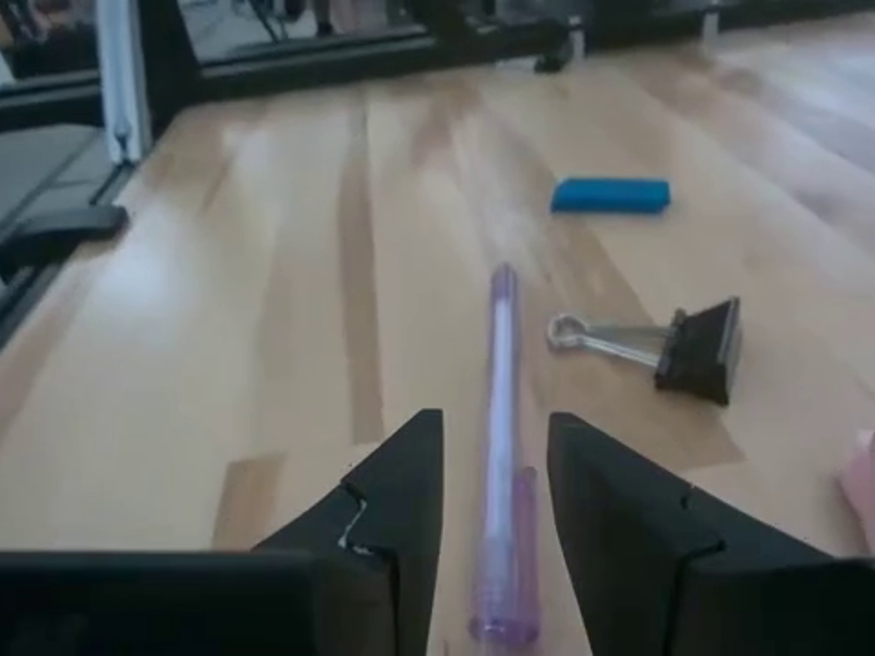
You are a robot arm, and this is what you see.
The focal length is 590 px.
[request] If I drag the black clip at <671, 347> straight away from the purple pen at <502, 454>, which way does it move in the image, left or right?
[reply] right
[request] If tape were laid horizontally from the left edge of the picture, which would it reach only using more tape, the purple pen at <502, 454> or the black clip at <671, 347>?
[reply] the black clip
